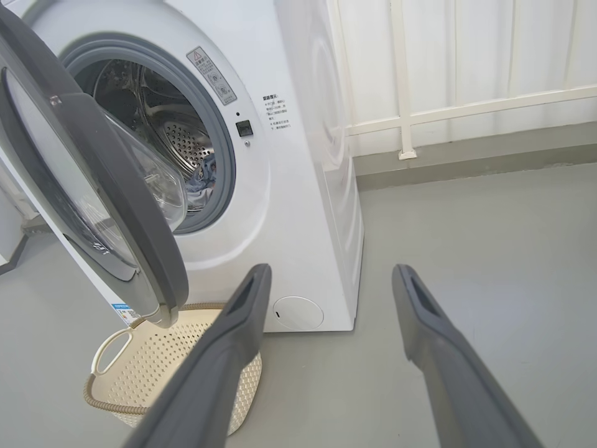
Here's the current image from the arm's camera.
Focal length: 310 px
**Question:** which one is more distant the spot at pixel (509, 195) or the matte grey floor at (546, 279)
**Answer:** the spot at pixel (509, 195)

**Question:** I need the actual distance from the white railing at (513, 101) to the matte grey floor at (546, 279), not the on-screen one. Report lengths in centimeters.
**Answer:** 74.6 cm

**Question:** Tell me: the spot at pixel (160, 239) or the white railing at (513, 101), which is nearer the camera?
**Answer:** the spot at pixel (160, 239)

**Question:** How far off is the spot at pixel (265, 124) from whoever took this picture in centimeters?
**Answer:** 42.8 cm

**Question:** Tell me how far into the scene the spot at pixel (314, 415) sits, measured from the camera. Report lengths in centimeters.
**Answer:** 50.8 cm

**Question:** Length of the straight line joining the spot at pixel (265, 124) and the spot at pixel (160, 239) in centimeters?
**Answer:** 21.5 cm

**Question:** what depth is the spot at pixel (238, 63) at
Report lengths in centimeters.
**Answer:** 39.5 cm

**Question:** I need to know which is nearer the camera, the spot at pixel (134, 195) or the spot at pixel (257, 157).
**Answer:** the spot at pixel (134, 195)

